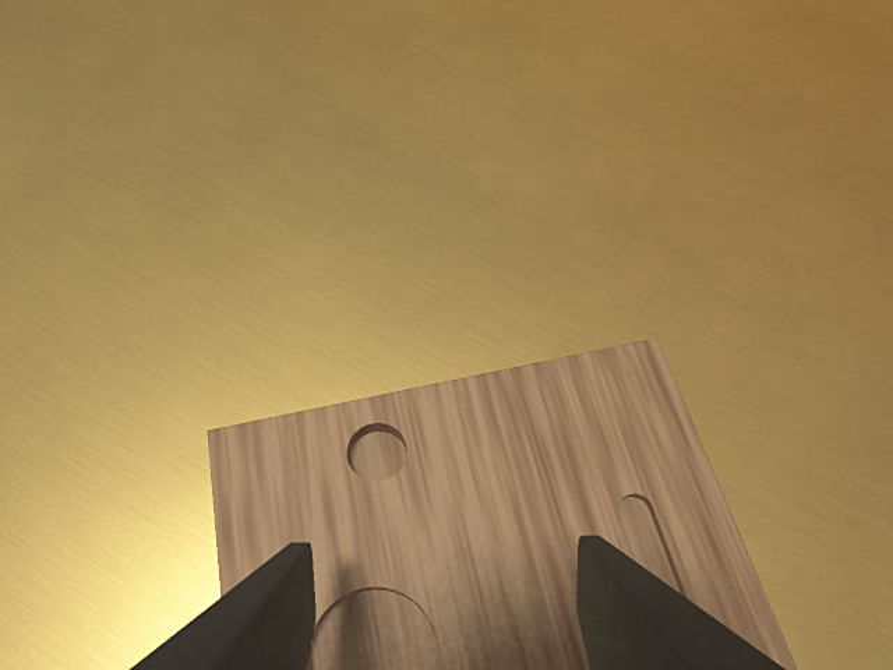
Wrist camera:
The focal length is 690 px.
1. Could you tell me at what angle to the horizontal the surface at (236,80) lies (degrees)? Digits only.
0
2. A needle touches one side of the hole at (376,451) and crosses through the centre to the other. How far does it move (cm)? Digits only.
1.5
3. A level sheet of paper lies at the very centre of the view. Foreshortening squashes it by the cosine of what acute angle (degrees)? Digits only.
28
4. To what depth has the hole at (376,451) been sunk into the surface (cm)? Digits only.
0.7
